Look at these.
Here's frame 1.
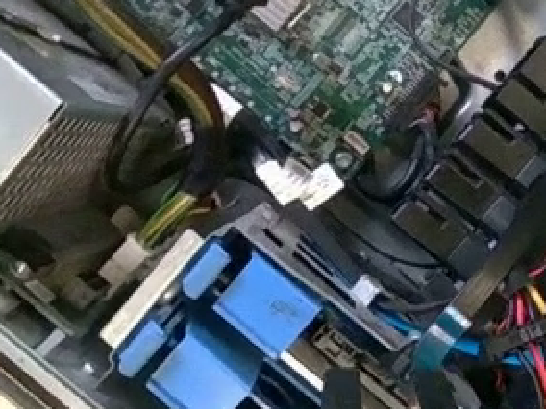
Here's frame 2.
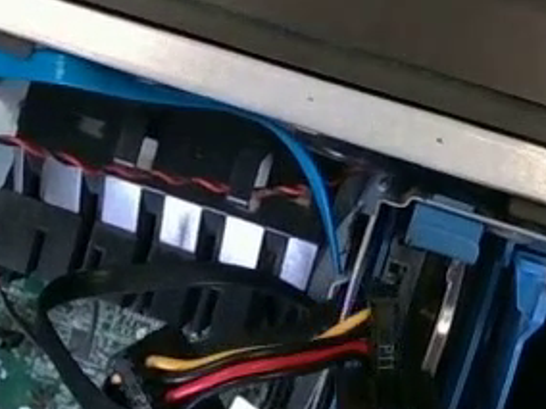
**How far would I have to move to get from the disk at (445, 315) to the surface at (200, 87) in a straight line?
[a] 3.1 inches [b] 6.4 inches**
[a]

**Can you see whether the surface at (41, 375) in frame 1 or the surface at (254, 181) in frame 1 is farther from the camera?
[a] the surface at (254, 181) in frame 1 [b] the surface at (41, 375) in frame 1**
[a]

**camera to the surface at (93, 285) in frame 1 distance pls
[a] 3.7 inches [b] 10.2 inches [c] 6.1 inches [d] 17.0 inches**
[b]

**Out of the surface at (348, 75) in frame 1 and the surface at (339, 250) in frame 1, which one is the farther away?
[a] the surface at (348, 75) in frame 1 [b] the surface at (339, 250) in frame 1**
[a]

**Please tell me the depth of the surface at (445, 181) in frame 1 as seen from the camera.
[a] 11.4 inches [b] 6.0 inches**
[a]

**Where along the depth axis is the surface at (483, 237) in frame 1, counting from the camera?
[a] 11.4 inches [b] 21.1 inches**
[a]

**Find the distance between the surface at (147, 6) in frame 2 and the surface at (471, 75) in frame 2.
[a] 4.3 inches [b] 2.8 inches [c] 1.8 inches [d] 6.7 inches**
[b]

